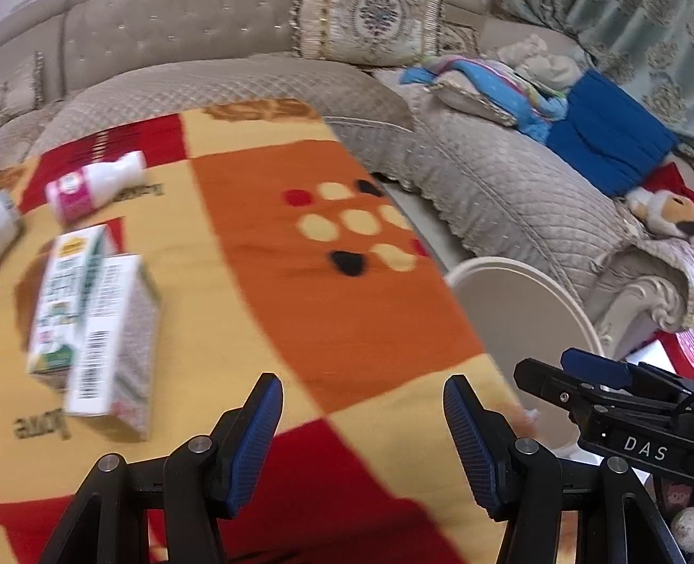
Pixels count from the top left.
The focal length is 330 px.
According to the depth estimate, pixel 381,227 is 12 inches from the camera.
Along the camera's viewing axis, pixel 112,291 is 6 inches out.
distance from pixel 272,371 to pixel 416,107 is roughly 47 inches
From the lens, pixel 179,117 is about 17 inches away.
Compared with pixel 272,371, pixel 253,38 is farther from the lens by 36 inches.
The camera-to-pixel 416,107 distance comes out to 44 inches.
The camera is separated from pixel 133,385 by 6 inches.
